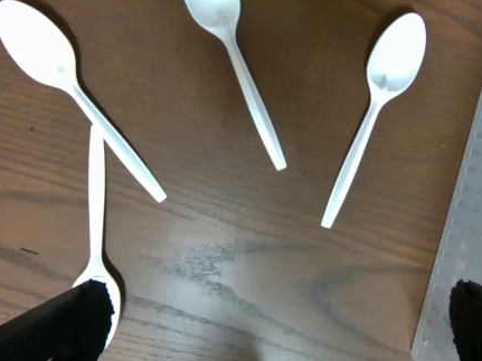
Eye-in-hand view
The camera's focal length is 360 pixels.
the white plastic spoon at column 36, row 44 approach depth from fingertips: 19.1 cm
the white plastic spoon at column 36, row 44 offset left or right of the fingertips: left: 16.6 cm
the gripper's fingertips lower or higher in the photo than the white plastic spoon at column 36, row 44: lower
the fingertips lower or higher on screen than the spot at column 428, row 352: higher
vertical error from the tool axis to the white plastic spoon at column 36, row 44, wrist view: up: 4.3 cm
